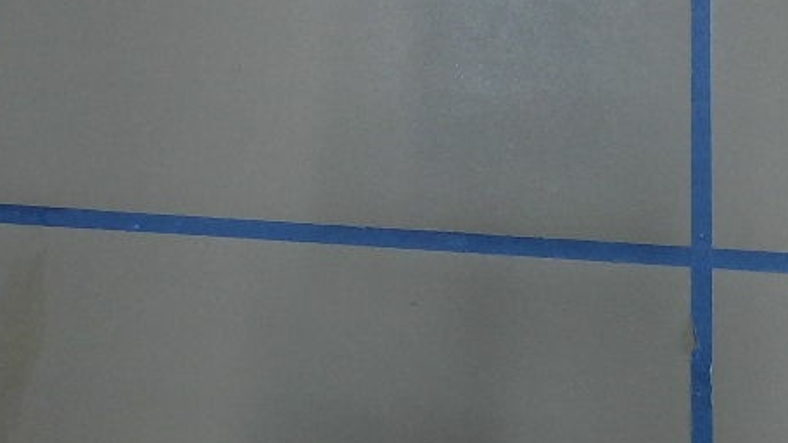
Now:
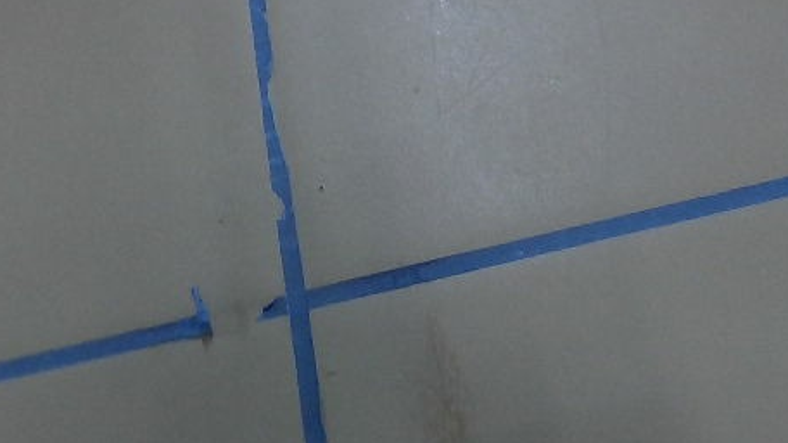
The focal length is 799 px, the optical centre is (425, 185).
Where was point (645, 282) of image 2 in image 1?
[227, 285]
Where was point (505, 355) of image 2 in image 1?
[85, 311]
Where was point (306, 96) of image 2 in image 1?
[19, 17]
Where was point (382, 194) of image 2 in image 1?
[45, 133]
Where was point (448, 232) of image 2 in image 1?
[85, 186]
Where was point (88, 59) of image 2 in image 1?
out of view
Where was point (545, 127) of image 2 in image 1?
[209, 113]
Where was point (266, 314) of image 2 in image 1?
out of view
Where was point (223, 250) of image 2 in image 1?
out of view
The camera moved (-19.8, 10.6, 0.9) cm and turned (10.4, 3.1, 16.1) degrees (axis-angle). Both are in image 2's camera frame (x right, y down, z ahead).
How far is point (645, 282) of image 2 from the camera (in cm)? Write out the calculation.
Same point in image 1: (227, 285)
Lens distortion: small
With the camera's turn undone = (227, 285) rotated by (-10.4, -3.1, -16.1) degrees = (229, 500)
Shift in x = 229 - 645 = -416 px
Pixels from centre = 229 - 425 = -196 px
Depth = (focal length * move right - pixels from centre * move ahead) / shift = (799 * (-19.8) - (-196) * 0.9) / (-416) = (-15820.2 - (-176.4)) / (-416) = -15643.8 / (-416) = 37.6 cm
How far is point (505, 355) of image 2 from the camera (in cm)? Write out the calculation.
Same point in image 1: (85, 311)
Lens distortion: small
With the camera's turn undone = (85, 311) rotated by (-10.4, -3.1, -16.1) degrees = (85, 575)
Shift in x = 85 - 505 = -420 px
Pixels from centre = 85 - 425 = -340 px
Depth = (focal length * move right - pixels from centre * move ahead) / shift = (799 * (-19.8) - (-340) * 0.9) / (-420) = (-15820.2 - (-306)) / (-420) = -15514.2 / (-420) = 36.9 cm
